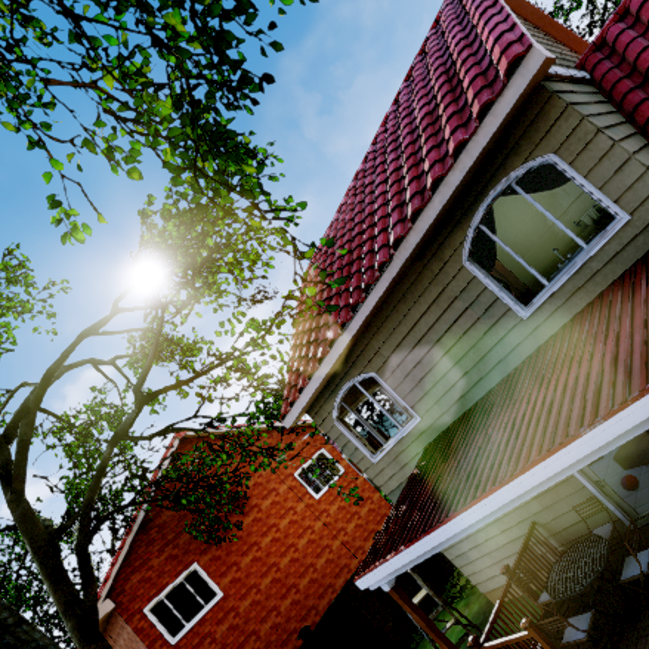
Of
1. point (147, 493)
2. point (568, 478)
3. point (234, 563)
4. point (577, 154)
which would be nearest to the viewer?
point (577, 154)

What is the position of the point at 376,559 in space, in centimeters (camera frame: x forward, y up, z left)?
(674, -352, -79)

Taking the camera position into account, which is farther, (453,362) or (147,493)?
(147,493)

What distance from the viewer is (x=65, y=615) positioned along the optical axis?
37.0 ft

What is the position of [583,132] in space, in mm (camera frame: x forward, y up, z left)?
(5927, 2395, -3285)

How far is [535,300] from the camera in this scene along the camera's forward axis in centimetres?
696

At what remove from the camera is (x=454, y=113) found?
7023mm

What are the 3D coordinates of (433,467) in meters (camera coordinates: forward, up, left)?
(7.62, -2.42, -1.86)

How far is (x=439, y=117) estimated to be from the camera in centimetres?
778

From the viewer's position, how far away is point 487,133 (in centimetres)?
620

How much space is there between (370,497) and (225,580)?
6912mm

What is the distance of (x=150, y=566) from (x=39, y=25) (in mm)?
14310

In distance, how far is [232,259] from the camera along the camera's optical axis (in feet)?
34.2

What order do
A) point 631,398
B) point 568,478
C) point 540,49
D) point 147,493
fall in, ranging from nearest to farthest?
point 631,398
point 540,49
point 568,478
point 147,493

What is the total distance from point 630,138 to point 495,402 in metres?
4.19

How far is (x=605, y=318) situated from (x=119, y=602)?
15.3 metres

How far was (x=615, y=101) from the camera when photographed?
790 cm

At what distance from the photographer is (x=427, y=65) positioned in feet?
30.4

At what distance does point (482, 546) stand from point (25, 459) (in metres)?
11.8

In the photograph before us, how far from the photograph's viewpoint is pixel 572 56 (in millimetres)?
10215

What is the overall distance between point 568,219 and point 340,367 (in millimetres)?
5389

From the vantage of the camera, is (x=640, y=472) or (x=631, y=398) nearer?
(x=631, y=398)
